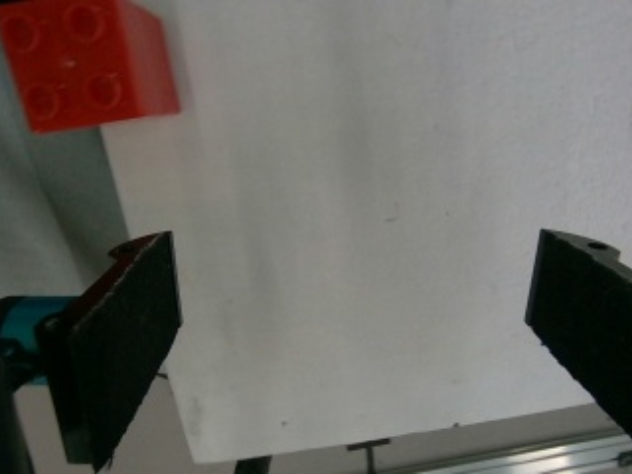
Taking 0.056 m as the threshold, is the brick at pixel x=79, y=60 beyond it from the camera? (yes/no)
Yes

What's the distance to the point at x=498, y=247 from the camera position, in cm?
17.8

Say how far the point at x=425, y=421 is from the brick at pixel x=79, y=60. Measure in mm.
192

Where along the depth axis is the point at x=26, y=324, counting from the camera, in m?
0.072

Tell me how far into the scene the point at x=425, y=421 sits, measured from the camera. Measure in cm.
19.7

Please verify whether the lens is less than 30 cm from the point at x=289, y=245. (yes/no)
Yes

